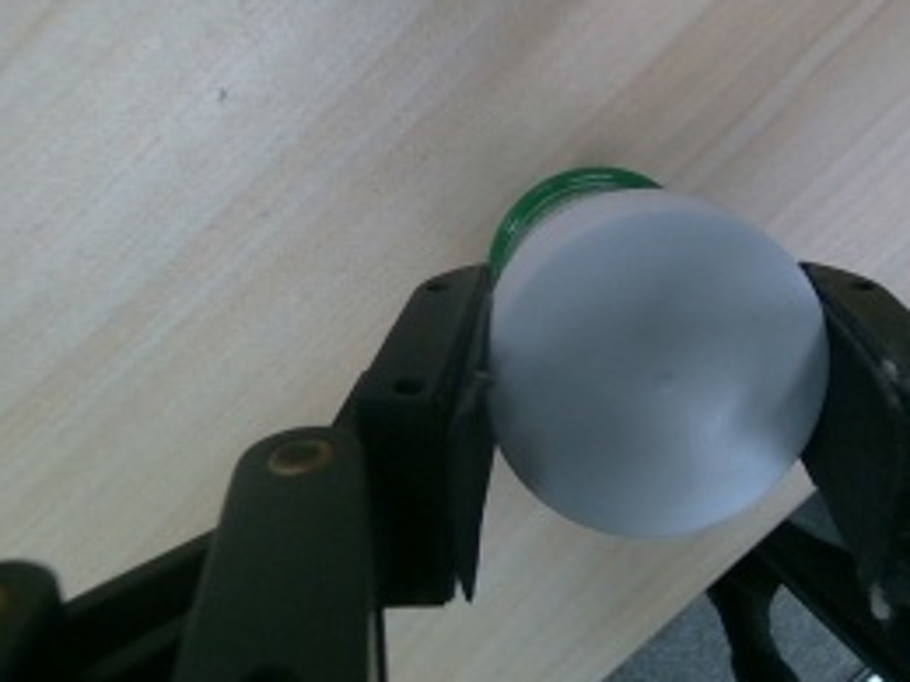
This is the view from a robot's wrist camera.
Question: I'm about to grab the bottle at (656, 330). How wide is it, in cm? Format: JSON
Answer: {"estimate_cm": 3.9}

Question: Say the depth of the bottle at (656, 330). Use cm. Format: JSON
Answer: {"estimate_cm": 8.7}

